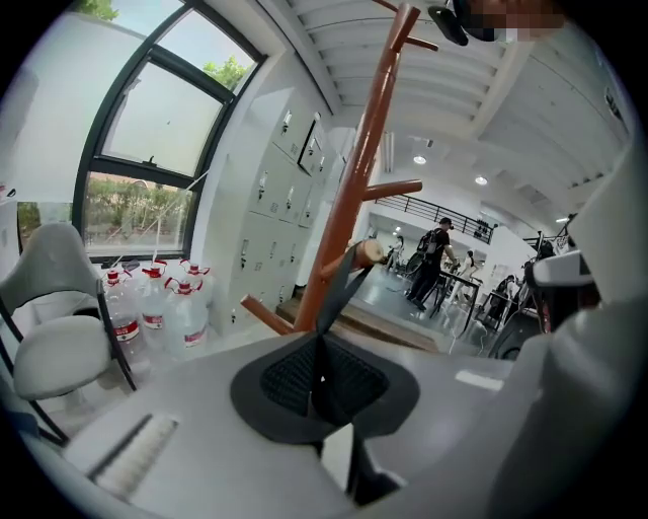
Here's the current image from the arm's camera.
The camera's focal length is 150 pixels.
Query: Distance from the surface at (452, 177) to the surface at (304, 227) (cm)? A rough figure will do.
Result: Around 738 centimetres.
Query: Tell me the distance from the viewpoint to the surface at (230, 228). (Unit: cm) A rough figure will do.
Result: 87 centimetres, roughly.
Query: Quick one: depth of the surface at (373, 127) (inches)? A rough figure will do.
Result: The depth is 6 inches.
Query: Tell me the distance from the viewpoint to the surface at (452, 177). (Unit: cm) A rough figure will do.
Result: I'd estimate 490 centimetres.
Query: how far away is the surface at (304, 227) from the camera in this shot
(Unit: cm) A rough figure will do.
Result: Its depth is about 147 centimetres.
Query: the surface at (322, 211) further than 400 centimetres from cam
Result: no
